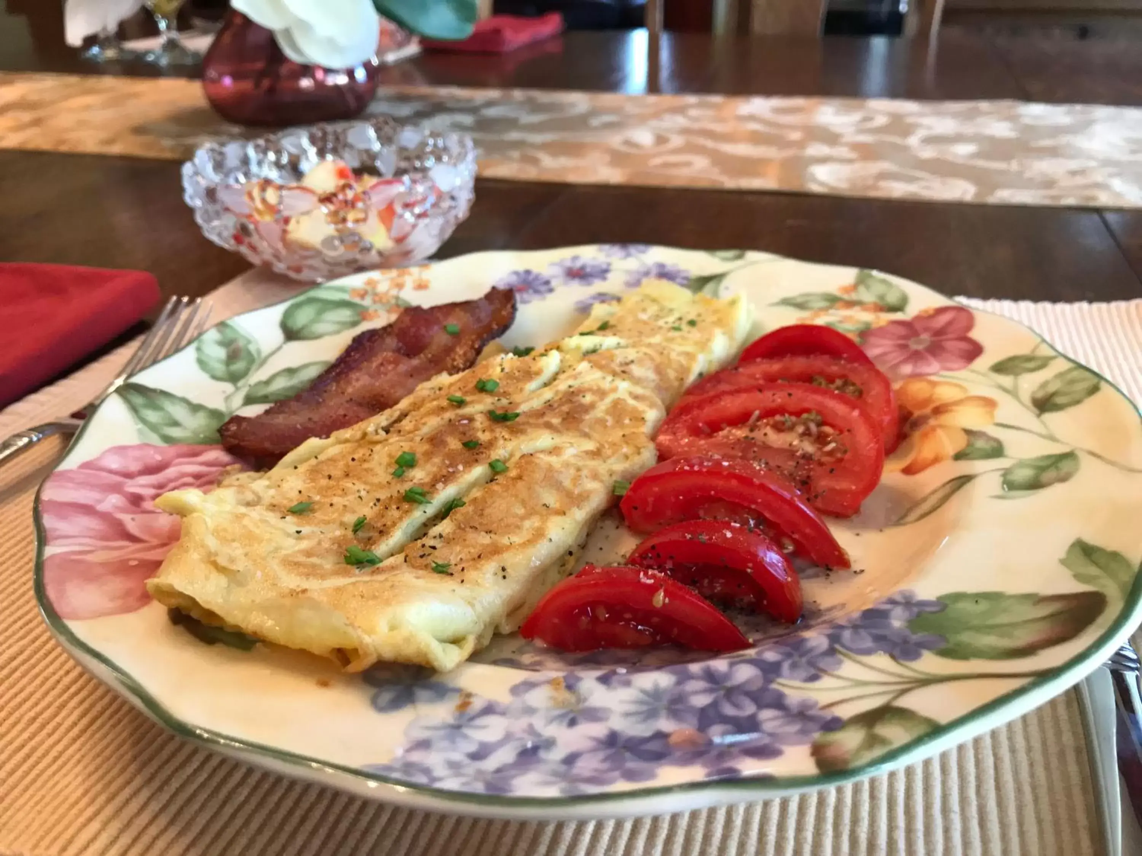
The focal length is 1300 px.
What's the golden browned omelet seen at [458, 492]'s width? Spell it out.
Three inches.
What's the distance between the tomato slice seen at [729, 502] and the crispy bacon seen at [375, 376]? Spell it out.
Five inches.
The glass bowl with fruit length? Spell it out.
Four inches.
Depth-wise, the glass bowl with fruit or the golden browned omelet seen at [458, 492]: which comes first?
The golden browned omelet.
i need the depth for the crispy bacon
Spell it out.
Seventeen inches.
